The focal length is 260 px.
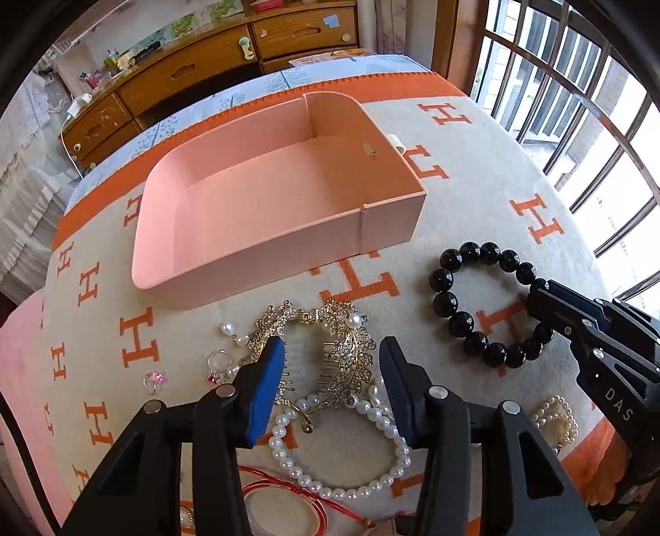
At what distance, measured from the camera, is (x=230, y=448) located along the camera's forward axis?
51 millimetres

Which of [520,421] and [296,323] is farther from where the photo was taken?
[296,323]

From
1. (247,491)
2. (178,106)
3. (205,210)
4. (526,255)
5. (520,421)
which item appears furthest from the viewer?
(178,106)

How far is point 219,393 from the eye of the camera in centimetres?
7.1

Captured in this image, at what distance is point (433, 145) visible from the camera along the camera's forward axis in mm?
201

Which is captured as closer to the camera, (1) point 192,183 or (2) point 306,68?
(1) point 192,183

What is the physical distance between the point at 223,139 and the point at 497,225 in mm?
230

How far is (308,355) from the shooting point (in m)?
0.140

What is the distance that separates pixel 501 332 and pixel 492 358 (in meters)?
0.023

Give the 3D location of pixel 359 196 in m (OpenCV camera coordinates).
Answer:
(0.021, -0.052, 0.179)

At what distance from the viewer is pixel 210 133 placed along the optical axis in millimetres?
172

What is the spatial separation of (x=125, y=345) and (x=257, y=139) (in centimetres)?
20.8

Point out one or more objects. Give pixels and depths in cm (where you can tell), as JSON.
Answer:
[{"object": "pearl necklace", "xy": [351, 453]}, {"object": "pearl earring", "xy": [231, 329], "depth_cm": 15.0}, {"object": "gold hair comb", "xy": [330, 350], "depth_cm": 13.6}, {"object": "pink box", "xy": [263, 197], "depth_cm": 18.9}, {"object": "red cord", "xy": [288, 486]}]

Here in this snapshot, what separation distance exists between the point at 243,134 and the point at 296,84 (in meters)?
0.164

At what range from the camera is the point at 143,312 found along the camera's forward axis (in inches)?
6.37

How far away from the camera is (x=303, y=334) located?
145 millimetres

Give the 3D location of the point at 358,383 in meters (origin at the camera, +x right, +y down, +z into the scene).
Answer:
(0.016, 0.063, 0.129)

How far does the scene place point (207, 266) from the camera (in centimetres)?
12.0
